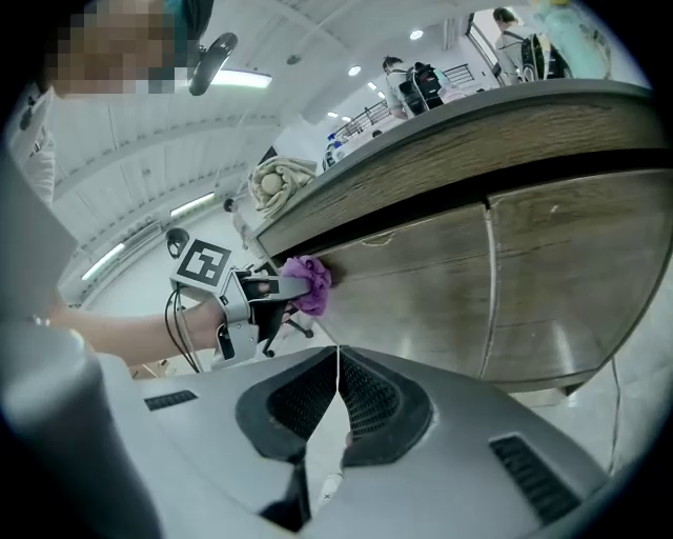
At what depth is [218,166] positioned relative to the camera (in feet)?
9.176

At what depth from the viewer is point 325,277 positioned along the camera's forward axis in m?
0.268

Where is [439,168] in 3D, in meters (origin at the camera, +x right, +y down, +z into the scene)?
(0.095, -0.095, 0.119)

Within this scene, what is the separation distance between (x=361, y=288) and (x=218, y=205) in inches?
213.30

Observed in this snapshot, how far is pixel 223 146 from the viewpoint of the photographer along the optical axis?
229.5 centimetres

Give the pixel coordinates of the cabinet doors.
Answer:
(421, 295)

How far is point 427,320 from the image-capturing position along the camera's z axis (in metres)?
0.242

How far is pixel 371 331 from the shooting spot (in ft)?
1.097

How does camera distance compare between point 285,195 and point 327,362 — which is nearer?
point 327,362

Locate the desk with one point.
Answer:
(464, 133)

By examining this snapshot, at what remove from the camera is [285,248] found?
0.981 feet

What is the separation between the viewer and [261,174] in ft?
0.653

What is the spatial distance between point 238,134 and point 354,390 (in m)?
3.922

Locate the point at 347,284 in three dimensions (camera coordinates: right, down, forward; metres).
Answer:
(0.019, 0.025, 0.281)

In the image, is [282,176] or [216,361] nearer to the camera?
[216,361]

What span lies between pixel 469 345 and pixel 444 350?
5.2 cm

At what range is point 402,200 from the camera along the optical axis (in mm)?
158

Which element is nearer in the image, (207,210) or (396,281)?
(396,281)

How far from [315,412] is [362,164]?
0.216 m
